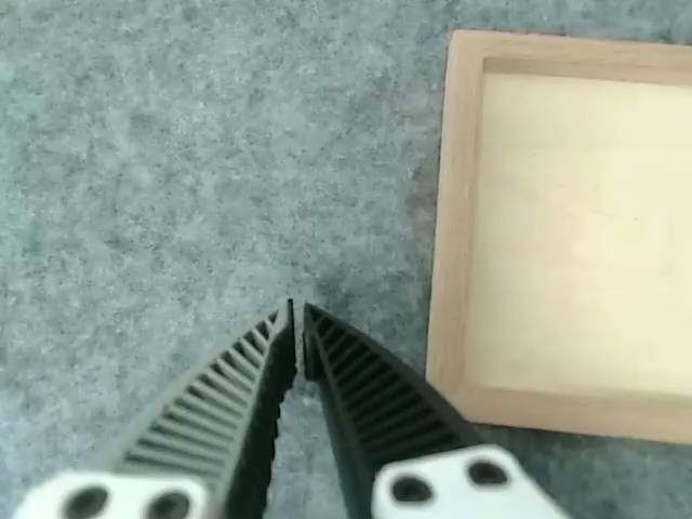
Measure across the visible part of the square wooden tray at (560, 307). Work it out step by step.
Physical size ≈ 12.2 cm
Edge pixels: (557, 429), (583, 40)
Size in pixels = √((583 − 557)² + (429 − 40)²) = 390 px
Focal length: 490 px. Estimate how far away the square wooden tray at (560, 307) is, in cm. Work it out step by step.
Depth = focal length × physical size ÷ size in pixels = 490 × 12.2 ÷ 390 = 15.3 cm
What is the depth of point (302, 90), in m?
0.169
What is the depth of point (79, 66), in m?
0.175
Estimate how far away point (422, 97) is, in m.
0.166
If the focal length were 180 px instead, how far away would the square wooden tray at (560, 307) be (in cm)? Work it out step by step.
Depth = focal length × physical size ÷ size in pixels = 180 × 12.2 ÷ 390 = 5.6 cm
